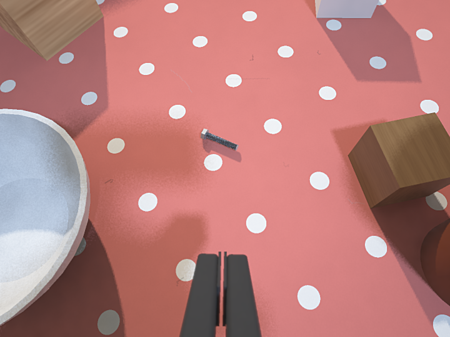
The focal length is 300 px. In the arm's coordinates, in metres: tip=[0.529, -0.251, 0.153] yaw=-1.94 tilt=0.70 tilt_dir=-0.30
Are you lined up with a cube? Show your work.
Cube: pixel (402, 160)
Where the gripper would land if it went straight down: (229, 280)
Error right in the image ≈ 0.081 m
Error up in the image ≈ 0.053 m
Image right, in the arm's axes = (cos(yaw), sin(yaw)) = (cos(-1.94), sin(-1.94)) = (-0.361, -0.933)
Image up, in the arm's axes = (-sin(yaw), cos(yaw)) = (0.933, -0.361)
Move = error right × image right + error up × image up = 0.081 × (-0.361, -0.933) + 0.053 × (0.933, -0.361) = (0.020, -0.095) m
Goal = tip + move = (0.529, -0.251) + (0.020, -0.095) = (0.549, -0.346) m
Length of the move = √(0.020² + (-0.095)²) = 0.097 m
Lined up (within 0.02 m)? 0.097 ≥ 0.02, so no
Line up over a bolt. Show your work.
Bolt: pixel (218, 139)
Where the gripper would land if it went straight down: (229, 280)
Error right in the image ≈ -0.008 m
Error up in the image ≈ 0.081 m
Image right, in the arm's axes = (cos(yaw), sin(yaw)) = (cos(-1.94), sin(-1.94)) = (-0.361, -0.933)
Image up, in the arm's axes = (-sin(yaw), cos(yaw)) = (0.933, -0.361)
Move = error right × image right + error up × image up = -0.008 × (-0.361, -0.933) + 0.081 × (0.933, -0.361) = (0.078, -0.022) m
Goal = tip + move = (0.529, -0.251) + (0.078, -0.022) = (0.607, -0.273) m
Length of the move = √(0.078² + (-0.022)²) = 0.081 m
Lined up before moving (within 0.02 m)? 0.081 ≥ 0.02, so no
